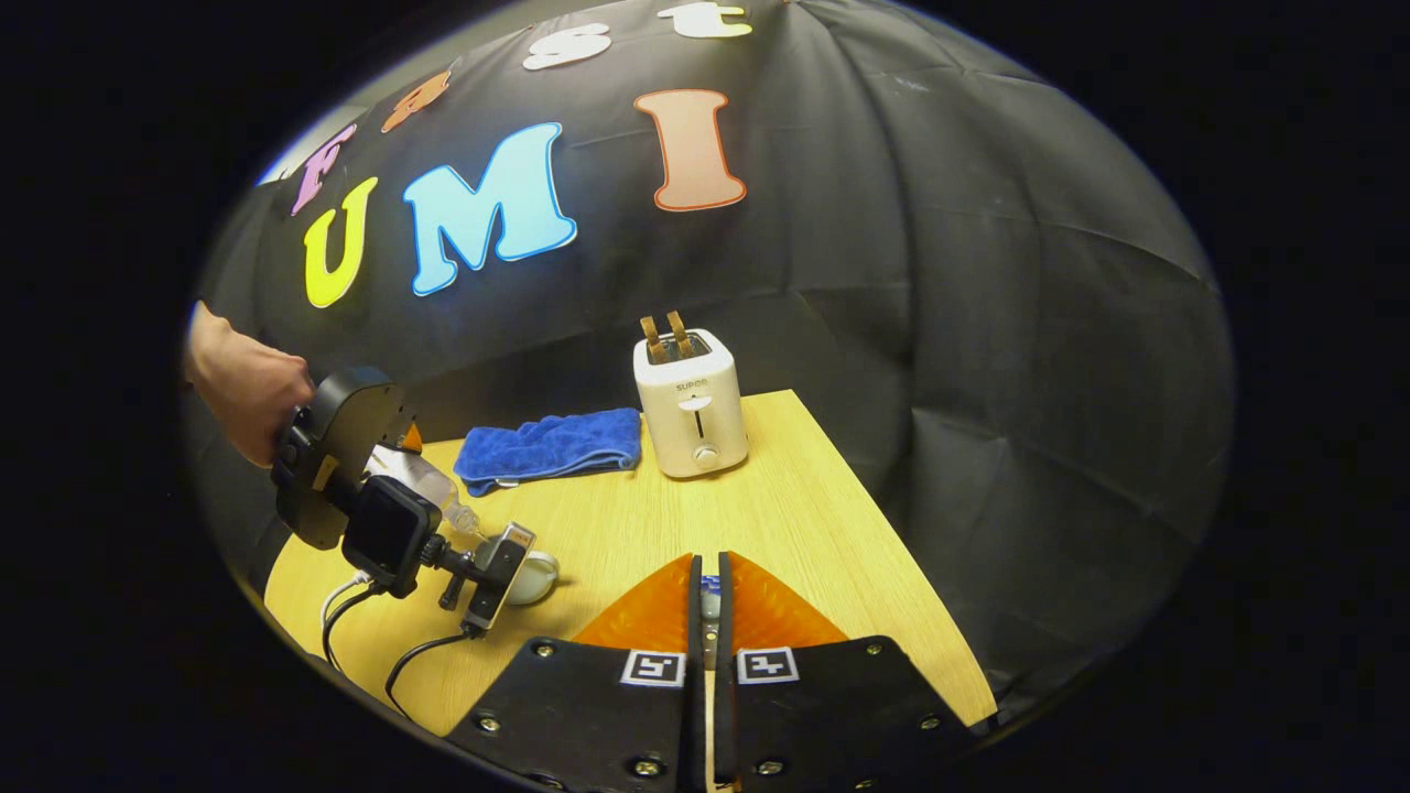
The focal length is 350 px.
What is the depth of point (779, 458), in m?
0.461
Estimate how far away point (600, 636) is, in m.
0.077
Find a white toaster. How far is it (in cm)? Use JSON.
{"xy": [687, 387], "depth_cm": 39.4}
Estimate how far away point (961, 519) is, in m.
0.460
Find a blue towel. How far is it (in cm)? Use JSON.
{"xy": [575, 444], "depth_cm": 50.9}
